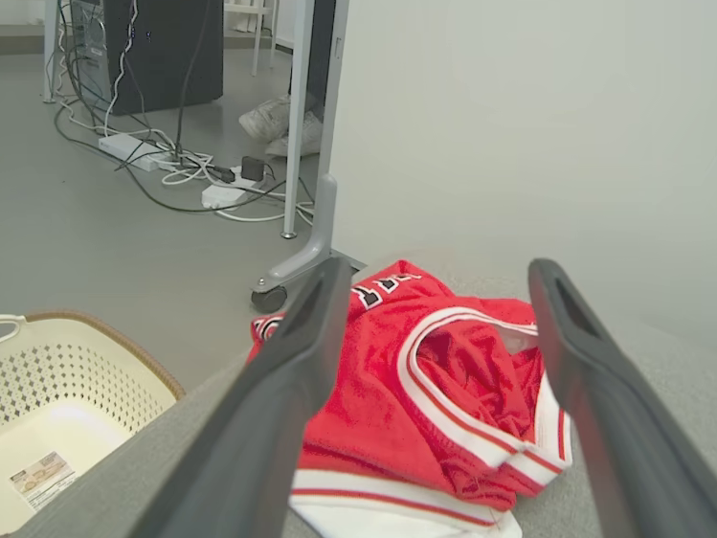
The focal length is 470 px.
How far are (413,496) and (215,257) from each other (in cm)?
102.1

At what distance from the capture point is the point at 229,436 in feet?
0.229

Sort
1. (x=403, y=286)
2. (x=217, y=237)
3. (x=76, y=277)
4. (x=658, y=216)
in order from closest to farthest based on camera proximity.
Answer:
1. (x=403, y=286)
2. (x=658, y=216)
3. (x=76, y=277)
4. (x=217, y=237)

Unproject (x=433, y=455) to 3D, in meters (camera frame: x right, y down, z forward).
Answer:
(0.040, 0.098, 0.251)

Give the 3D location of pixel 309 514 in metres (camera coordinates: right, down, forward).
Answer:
(-0.024, 0.127, 0.260)

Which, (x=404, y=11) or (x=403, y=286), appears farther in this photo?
(x=404, y=11)

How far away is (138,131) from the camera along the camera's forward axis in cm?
173.2

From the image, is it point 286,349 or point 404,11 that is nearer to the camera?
point 286,349

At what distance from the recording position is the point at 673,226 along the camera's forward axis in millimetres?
634

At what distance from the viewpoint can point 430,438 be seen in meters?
0.260

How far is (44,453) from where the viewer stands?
67.7 centimetres

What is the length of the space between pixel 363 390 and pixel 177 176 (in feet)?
4.652

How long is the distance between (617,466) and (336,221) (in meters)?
1.010

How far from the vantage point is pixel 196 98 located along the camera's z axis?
1.879 metres

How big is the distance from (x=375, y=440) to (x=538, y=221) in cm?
61.5

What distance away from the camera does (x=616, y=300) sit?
28.71 inches

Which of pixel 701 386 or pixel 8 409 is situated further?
pixel 8 409

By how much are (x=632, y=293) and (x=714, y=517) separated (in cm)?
77.8

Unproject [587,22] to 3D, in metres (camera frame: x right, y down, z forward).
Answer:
(0.325, -0.357, 0.607)

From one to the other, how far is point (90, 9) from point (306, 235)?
41.83 inches

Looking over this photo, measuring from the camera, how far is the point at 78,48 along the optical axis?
5.672 feet

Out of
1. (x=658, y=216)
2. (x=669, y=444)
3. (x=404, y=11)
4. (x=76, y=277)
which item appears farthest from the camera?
(x=76, y=277)

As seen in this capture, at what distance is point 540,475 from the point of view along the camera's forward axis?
0.253 metres
